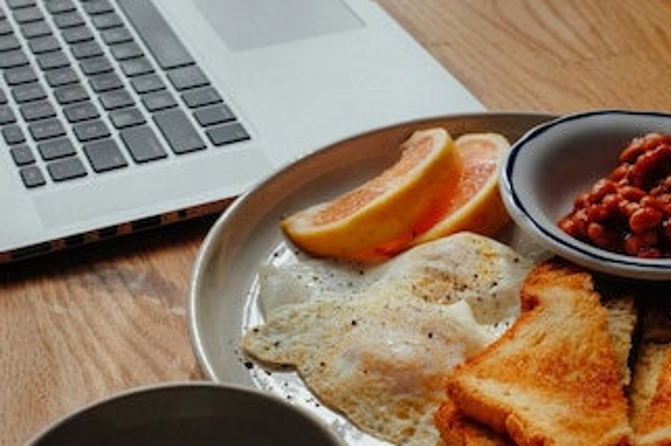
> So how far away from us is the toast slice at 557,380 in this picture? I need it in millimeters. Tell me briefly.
Its depth is about 718 millimeters.
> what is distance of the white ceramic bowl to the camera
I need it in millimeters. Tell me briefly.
Around 855 millimeters.
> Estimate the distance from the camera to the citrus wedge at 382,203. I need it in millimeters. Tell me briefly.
The depth is 816 millimeters.
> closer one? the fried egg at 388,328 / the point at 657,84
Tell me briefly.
The fried egg at 388,328, it seems.
